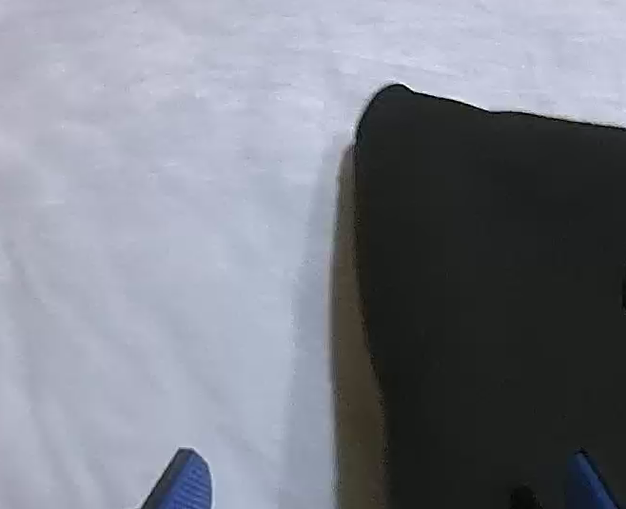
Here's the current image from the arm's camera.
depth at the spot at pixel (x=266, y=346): 23.1 cm
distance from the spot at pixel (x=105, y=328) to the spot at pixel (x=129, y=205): 6.8 cm
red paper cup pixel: not visible
